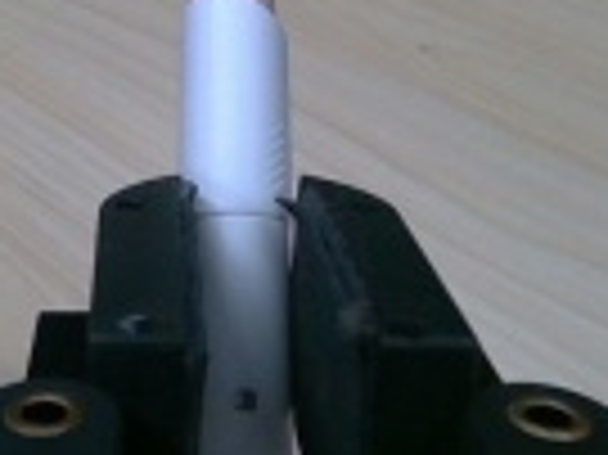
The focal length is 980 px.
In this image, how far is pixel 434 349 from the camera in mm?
77

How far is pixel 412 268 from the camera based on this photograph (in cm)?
8.8

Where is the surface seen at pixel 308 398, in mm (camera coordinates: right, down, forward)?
(0, 16, 92)

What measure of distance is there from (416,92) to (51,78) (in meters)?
0.128

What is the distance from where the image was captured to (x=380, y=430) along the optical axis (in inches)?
3.05

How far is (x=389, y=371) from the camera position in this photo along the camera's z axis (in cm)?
7.6

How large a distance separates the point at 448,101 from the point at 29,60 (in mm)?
150

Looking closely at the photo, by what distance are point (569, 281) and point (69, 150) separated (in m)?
0.161

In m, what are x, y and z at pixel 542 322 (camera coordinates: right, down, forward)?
(0.064, 0.026, 0.287)

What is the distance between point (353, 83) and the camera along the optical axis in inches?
13.57

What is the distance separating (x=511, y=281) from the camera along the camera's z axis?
0.970 ft

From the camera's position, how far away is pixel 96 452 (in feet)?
0.215

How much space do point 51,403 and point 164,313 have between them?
0.040 ft

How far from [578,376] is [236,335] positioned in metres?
0.198

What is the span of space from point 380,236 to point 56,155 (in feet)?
0.813

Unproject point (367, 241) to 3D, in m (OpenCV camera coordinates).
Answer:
(0.005, 0.001, 0.092)

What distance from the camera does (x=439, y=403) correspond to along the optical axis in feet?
0.255

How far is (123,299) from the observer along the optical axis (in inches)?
3.14
